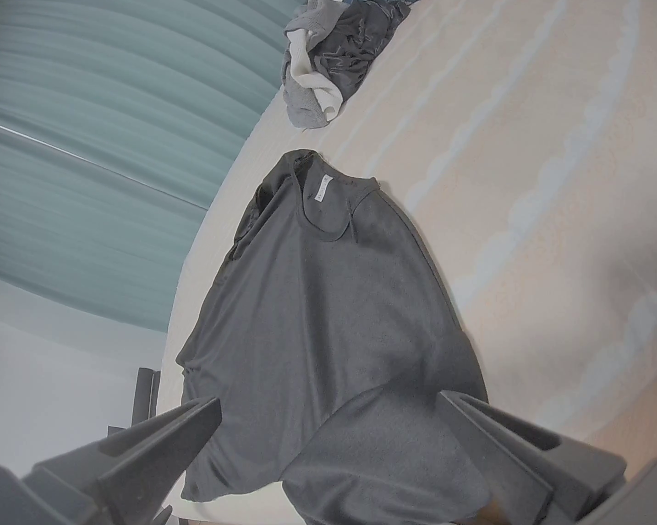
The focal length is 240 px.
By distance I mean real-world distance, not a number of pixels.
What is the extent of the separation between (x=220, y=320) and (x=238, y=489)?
27.2 centimetres

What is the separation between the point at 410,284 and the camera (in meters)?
0.14

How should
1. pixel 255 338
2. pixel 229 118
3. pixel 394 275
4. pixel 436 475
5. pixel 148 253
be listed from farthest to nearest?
pixel 148 253 → pixel 229 118 → pixel 255 338 → pixel 394 275 → pixel 436 475

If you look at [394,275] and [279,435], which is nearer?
[394,275]

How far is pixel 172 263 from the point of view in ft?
5.91

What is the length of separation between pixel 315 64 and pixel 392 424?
0.45 meters

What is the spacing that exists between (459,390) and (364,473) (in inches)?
2.85

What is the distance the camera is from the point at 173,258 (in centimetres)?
177.5

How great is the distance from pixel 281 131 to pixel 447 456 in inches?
26.64

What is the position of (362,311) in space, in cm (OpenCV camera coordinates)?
(2.4, 3.5, 16.6)

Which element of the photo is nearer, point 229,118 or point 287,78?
point 287,78

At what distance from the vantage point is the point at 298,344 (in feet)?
0.68

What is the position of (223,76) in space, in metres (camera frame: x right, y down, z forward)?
(-0.625, -1.147, 1.173)

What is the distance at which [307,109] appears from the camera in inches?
13.83

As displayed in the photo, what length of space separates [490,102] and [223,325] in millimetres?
444

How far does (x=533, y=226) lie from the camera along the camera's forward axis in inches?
3.85

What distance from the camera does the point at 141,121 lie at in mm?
1140

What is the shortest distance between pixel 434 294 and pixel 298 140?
16.21 inches

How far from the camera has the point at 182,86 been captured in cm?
111.8

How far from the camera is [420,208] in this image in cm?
16.1

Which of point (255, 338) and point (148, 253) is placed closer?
point (255, 338)

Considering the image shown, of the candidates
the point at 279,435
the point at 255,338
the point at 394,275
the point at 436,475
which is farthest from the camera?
the point at 255,338

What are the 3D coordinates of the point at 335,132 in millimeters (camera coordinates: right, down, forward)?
(10, -185, 318)
